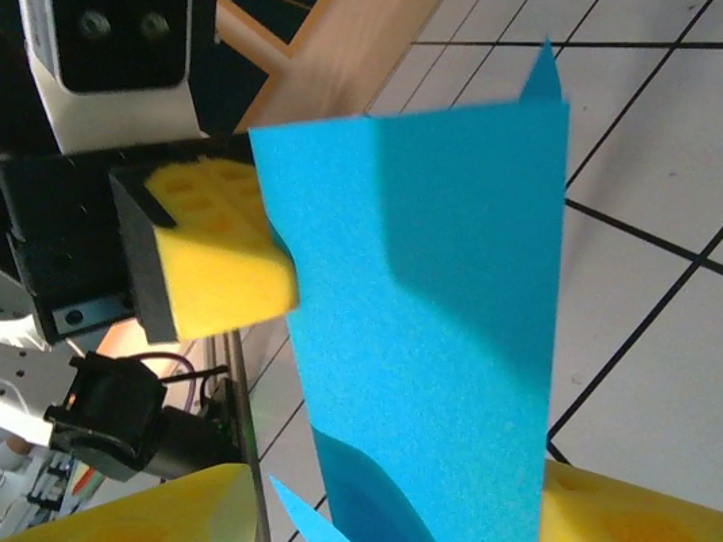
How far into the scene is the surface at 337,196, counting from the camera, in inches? The depth is 4.4 in.
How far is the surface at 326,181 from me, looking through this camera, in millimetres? That's 114 mm.
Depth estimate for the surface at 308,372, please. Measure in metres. 0.150 m, roughly.
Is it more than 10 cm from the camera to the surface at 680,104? yep
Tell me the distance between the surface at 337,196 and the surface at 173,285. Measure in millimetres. About 61 mm apart.
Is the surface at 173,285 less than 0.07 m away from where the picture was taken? nope
